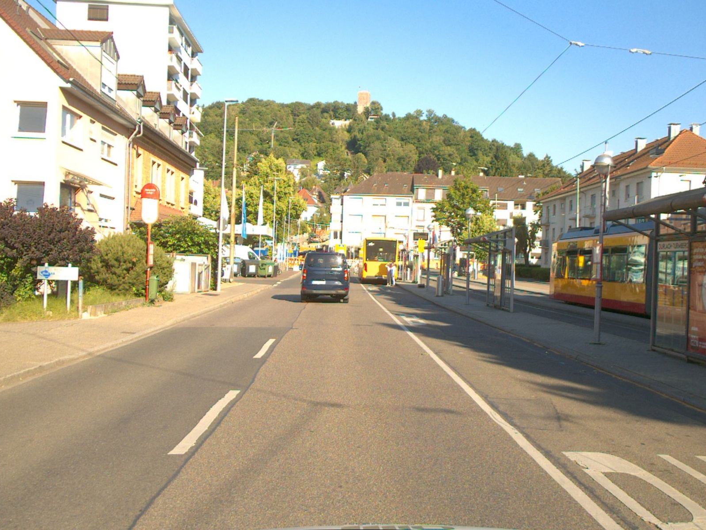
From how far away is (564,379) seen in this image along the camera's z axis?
1024 cm

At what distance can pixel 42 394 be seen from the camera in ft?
28.1

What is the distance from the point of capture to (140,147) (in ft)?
119

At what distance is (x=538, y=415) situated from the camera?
763cm

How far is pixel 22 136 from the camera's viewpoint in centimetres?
2613

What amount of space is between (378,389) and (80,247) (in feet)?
42.5

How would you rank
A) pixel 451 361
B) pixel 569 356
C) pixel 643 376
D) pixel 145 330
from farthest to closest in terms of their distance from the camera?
pixel 145 330, pixel 569 356, pixel 451 361, pixel 643 376

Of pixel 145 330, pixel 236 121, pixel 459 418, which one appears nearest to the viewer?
pixel 459 418

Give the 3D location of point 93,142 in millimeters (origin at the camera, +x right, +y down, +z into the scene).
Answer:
(-10752, -4829, 29656)

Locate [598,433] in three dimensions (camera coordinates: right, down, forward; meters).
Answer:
(2.34, 1.54, 6.78)

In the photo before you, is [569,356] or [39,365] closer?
[39,365]

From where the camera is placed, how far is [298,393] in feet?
28.0

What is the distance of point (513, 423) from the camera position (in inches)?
281

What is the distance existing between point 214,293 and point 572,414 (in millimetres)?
25458

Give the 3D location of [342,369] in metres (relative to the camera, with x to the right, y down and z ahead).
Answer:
(-0.16, 1.48, 10.59)

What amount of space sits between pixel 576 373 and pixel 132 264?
15.4 meters

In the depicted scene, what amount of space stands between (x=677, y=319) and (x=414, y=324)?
760cm

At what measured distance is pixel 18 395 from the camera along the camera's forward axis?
853 centimetres

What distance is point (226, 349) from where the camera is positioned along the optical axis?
1288 cm

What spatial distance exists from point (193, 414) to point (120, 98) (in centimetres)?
3115

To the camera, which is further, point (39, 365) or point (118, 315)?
point (118, 315)

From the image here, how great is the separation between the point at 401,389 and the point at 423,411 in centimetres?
148

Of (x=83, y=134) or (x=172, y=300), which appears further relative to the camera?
(x=83, y=134)
